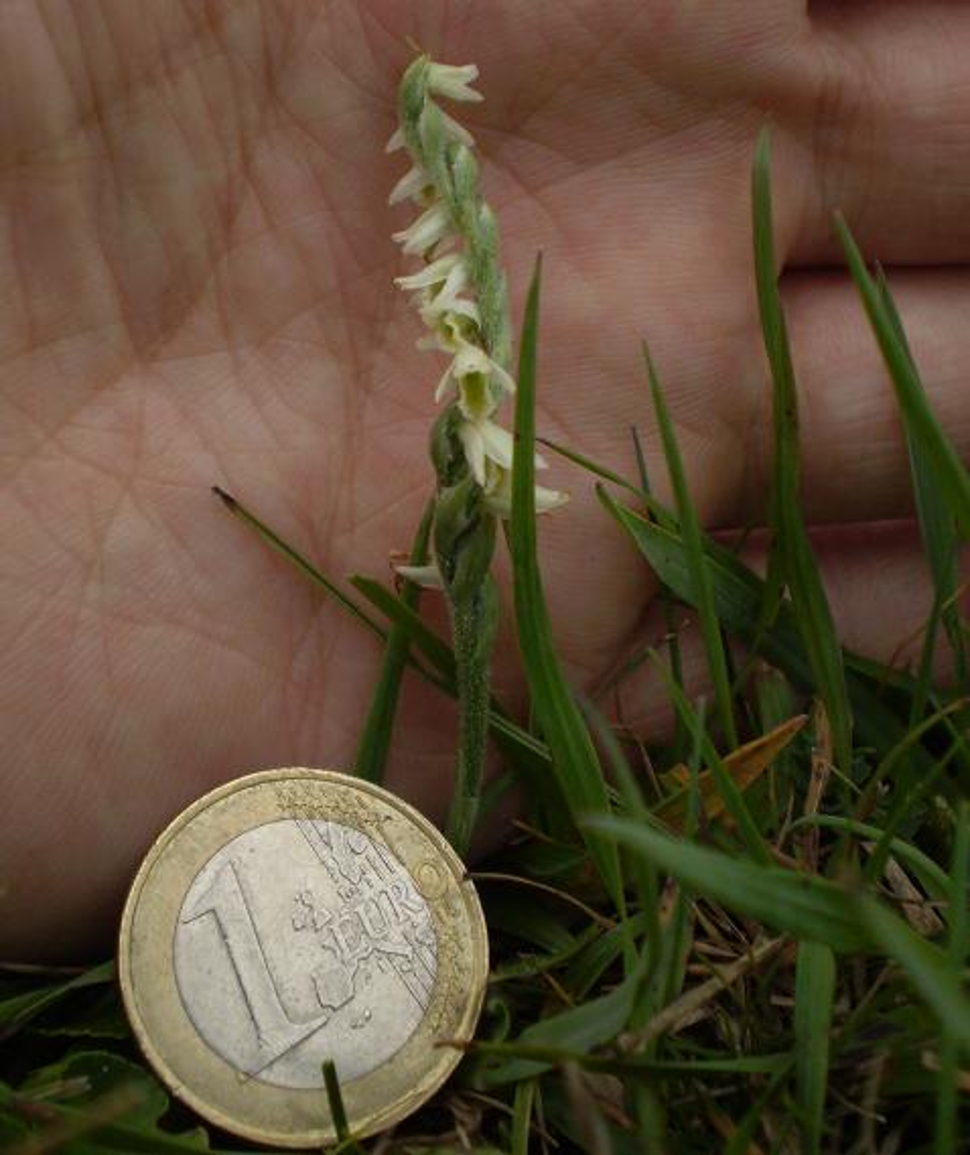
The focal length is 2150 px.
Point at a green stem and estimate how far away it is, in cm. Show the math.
Position in the image: (471, 707)
Edge pixels: (461, 855), (486, 577)
Apparent span = √((486 - 461)² + (855 - 577)²) = 279 px
True span ≈ 1.7 cm
Depth = focal length · true span / apparent span = 2150 · 1.7 / 279 = 13.1 cm
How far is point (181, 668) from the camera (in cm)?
14.8
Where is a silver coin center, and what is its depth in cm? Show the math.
Position in the image: (305, 953)
Edge pixels: (270, 823), (341, 1080)
Apparent span = √((341 - 270)² + (1080 - 823)²) = 267 px
True span ≈ 1.7 cm
Depth = focal length · true span / apparent span = 2150 · 1.7 / 267 = 13.7 cm
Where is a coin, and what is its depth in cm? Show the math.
Position in the image: (301, 955)
Edge pixels: (301, 768), (305, 1145)
Apparent span = √((305 - 301)² + (1145 - 768)²) = 377 px
True span ≈ 2.4 cm
Depth = focal length · true span / apparent span = 2150 · 2.4 / 377 = 13.7 cm
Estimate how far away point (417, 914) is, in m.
0.137
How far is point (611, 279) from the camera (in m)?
0.156
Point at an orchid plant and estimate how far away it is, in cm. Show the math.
Position in the image: (461, 390)
Edge pixels: (443, 68), (467, 847)
Apparent span = √((467 - 443)² + (847 - 68)²) = 779 px
True span ≈ 4.6 cm
Depth = focal length · true span / apparent span = 2150 · 4.6 / 779 = 12.7 cm
